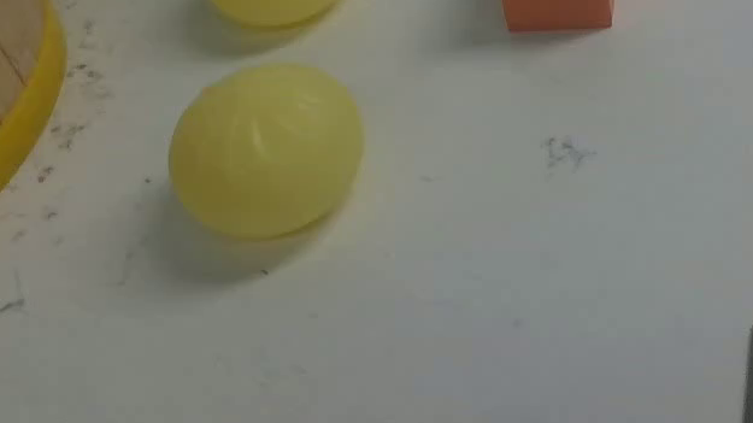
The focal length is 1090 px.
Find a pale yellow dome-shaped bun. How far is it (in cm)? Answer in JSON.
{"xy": [268, 131], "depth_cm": 29.0}
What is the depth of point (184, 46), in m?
0.385
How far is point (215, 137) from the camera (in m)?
0.292
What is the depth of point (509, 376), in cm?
26.2
